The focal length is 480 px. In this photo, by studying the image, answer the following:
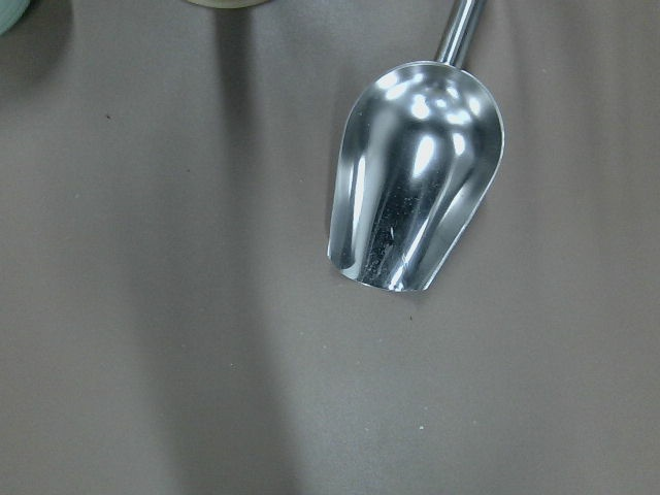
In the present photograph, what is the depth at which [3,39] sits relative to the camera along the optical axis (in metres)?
0.321

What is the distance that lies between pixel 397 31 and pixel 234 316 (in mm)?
225

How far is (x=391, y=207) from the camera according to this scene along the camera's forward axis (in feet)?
1.009

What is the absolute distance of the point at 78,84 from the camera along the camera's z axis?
12.74 inches

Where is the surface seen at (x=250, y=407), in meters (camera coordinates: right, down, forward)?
(-0.058, 0.115, 0.339)

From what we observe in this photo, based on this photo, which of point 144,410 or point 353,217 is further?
point 144,410

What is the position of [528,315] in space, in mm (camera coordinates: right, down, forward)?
(139, 49, 337)

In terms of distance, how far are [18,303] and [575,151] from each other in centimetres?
40.3

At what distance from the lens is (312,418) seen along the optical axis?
1.116 ft

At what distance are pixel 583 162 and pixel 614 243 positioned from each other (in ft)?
0.202

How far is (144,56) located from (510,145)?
0.845 ft

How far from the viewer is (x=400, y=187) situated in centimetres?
30.4

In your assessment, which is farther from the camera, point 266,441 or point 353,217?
point 266,441

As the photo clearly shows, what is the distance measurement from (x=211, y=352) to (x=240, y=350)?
20mm

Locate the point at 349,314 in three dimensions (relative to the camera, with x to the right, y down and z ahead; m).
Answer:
(0.013, 0.048, 0.336)

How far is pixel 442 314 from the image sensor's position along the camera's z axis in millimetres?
336

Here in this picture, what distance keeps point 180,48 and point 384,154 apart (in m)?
0.156

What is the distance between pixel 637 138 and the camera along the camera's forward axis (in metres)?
0.329

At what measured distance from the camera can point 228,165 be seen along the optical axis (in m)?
0.328

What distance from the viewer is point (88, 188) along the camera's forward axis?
32.8 cm
